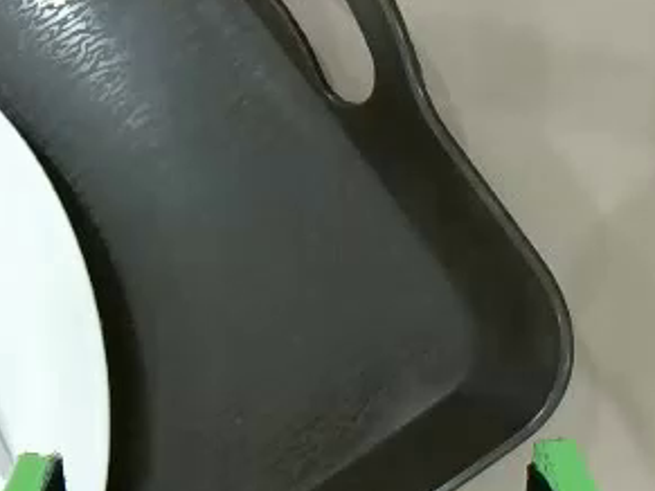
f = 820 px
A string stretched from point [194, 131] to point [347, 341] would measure 7.9 centimetres.
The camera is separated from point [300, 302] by 24.0 centimetres.
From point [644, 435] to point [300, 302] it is 11.3 centimetres.
